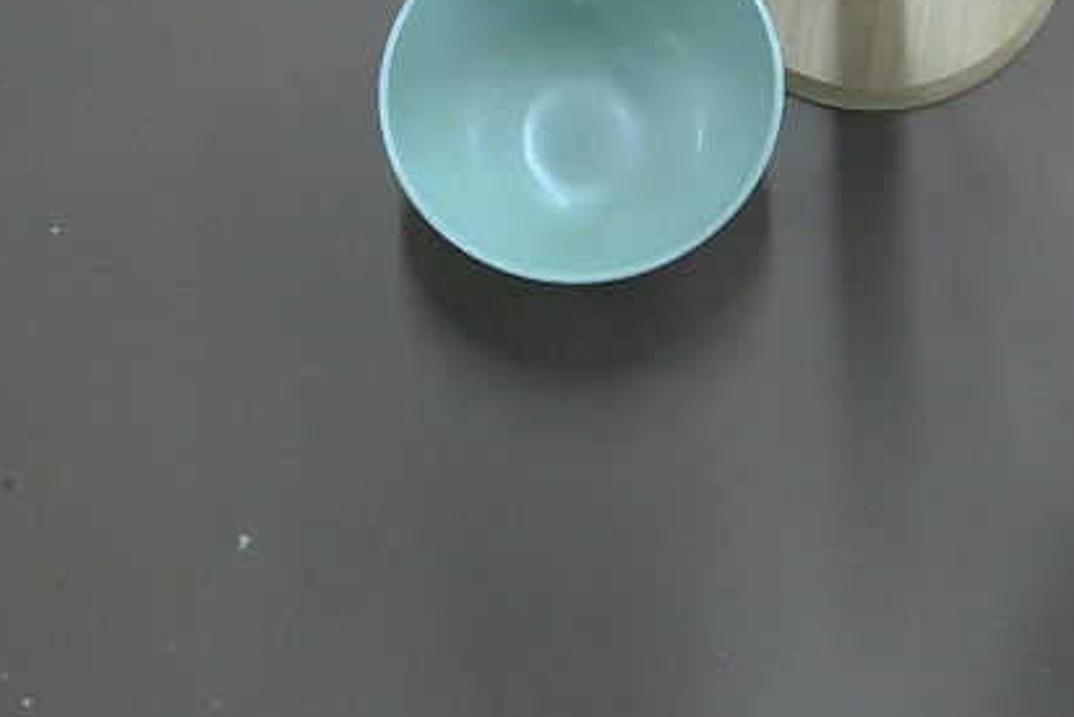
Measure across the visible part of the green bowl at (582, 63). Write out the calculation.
Physical size ≈ 13.3 cm
Edge pixels: (379, 92), (780, 92)
Size in the image = 780 − 379 = 401 px
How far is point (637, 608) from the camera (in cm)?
41.0
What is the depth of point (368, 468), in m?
0.425
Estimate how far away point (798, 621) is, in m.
0.407
